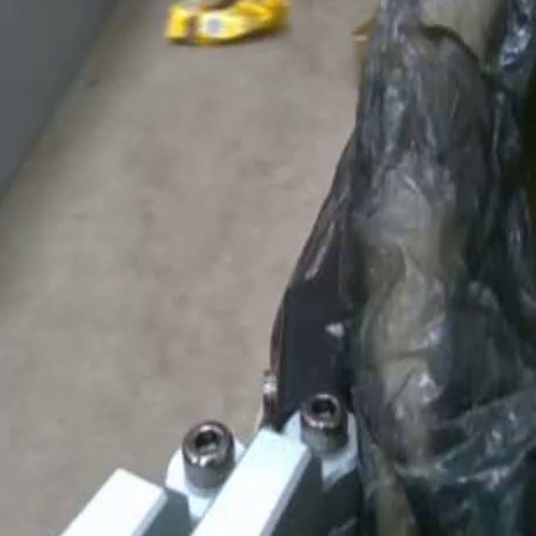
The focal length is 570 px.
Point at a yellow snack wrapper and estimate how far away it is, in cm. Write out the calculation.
Pixel: (226, 17)
Opposite edges: (166, 26), (288, 9)
Apparent span = √((288 − 166)² + (26 − 9)²) = 123 px
Actual span ≈ 19.1 cm
Depth = focal length × actual span / apparent span = 570 × 19.1 / 123 = 88.5 cm
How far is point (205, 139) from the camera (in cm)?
74.8
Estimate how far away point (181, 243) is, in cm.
64.5
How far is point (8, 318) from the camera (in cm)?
59.0
